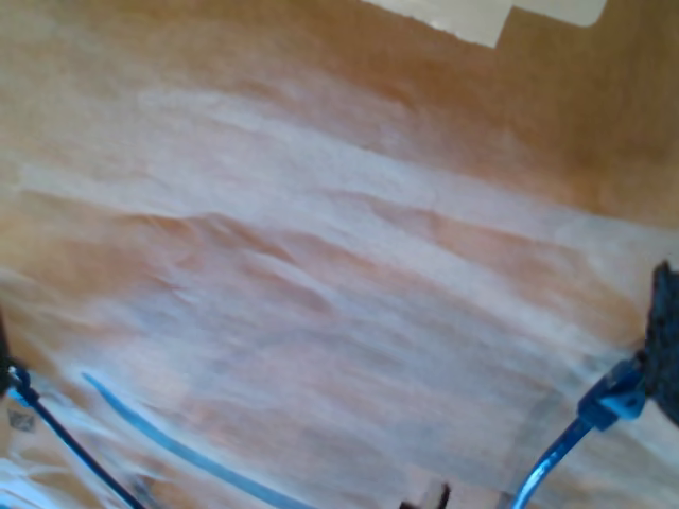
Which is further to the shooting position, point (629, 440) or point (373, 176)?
point (629, 440)

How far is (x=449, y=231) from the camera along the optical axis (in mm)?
220

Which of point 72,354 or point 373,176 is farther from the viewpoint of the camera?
point 72,354

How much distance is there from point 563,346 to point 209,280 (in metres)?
0.147

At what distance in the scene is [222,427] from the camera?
0.364m

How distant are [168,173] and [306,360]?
4.47 inches

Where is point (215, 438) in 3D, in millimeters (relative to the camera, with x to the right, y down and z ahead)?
(-70, 103, 373)

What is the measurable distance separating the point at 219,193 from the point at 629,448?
204mm

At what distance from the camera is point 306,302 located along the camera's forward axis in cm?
27.1

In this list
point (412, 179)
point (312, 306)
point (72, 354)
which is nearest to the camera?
point (412, 179)

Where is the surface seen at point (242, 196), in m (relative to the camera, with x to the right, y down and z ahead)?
(-0.034, -0.023, 0.234)

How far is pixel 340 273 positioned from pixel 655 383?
138 millimetres

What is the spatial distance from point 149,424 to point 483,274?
0.788 feet

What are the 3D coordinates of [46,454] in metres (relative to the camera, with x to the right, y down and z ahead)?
(-0.202, 0.136, 0.452)

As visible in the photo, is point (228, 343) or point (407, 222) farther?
point (228, 343)

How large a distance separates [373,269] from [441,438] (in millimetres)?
115

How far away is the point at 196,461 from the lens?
1.297ft

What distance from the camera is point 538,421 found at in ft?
0.932

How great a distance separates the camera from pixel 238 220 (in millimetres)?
244

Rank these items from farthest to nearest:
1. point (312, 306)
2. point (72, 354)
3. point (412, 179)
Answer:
point (72, 354), point (312, 306), point (412, 179)

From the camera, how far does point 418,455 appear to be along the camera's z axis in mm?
329

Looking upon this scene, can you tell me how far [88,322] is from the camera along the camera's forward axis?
0.330 metres

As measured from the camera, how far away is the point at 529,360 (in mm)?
260
